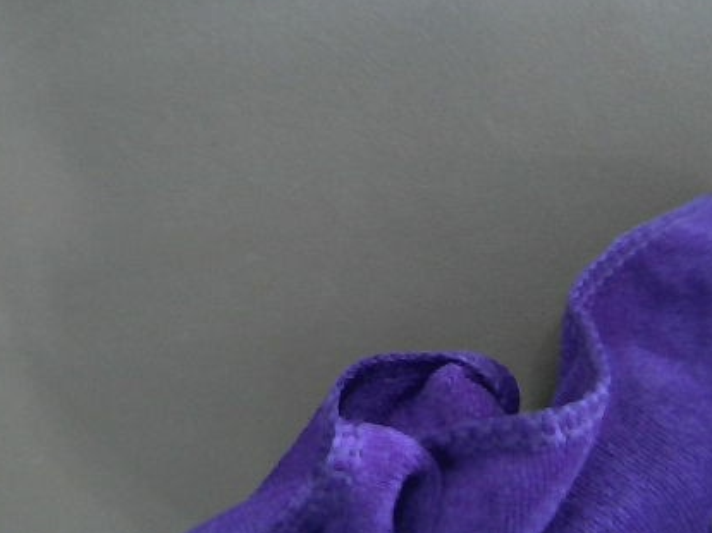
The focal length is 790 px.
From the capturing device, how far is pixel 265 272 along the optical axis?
22.1 cm

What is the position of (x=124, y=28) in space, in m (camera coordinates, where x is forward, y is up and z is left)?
(0.217, 0.067, 0.065)

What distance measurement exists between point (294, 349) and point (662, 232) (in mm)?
101

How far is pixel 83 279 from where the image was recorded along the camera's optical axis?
0.731ft

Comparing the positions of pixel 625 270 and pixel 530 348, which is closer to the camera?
pixel 625 270

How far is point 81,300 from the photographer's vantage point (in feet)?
0.732

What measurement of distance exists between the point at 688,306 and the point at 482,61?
0.083 meters

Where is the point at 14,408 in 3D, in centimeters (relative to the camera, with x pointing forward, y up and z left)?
(22.6, -4.0, 9.7)

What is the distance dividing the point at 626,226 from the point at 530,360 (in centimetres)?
4.5

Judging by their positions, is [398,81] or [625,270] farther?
[398,81]

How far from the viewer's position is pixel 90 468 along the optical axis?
22.6cm

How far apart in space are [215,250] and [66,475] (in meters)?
0.077

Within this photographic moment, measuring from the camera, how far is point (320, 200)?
22.0cm

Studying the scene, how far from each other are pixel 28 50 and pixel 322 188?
0.091 meters

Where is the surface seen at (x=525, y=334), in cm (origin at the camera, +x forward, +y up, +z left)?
(22.1, -1.9, -4.6)

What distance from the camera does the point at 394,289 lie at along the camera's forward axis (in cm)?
22.1

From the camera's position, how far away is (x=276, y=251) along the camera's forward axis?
0.221 meters

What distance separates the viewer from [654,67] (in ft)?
0.705

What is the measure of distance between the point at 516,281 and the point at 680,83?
6.9 centimetres

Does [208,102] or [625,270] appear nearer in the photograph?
[625,270]

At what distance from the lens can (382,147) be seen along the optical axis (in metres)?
0.218
